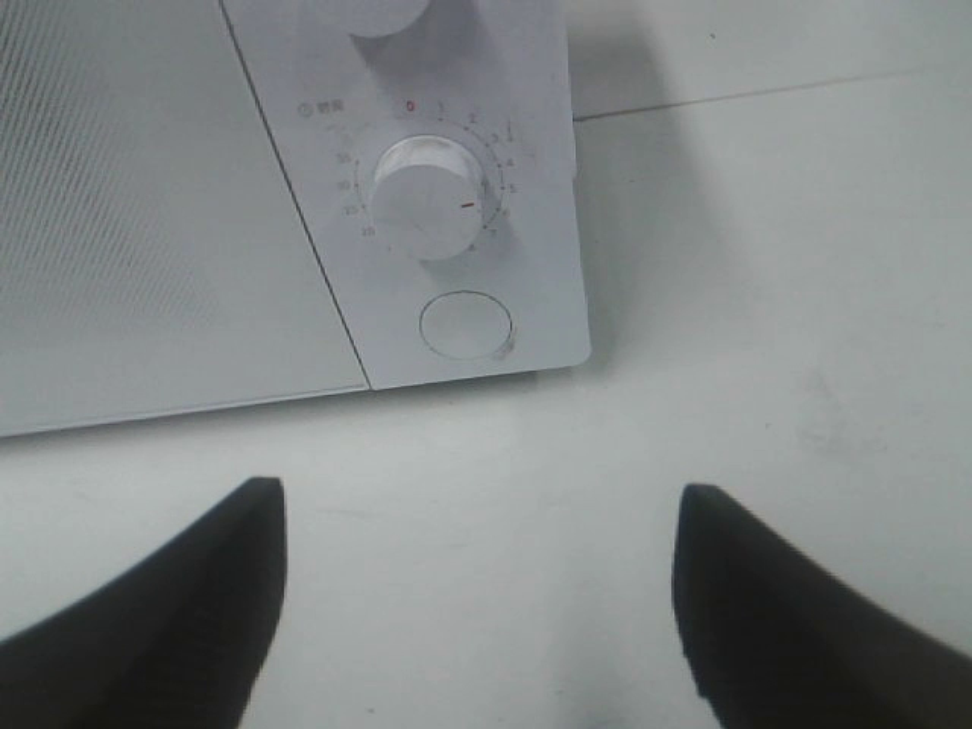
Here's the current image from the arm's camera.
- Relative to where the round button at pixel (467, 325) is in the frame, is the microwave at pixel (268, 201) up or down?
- Up
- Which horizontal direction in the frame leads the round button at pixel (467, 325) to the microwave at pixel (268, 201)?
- Left
